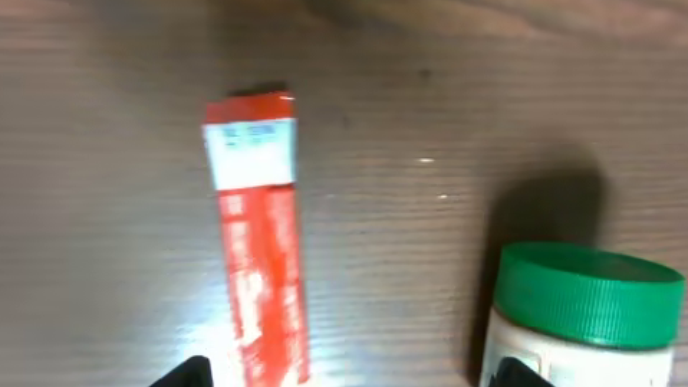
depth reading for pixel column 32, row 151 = 173mm
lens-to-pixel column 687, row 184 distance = 228mm
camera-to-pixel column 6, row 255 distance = 176mm
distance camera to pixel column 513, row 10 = 200mm
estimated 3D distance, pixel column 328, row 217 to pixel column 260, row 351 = 62mm
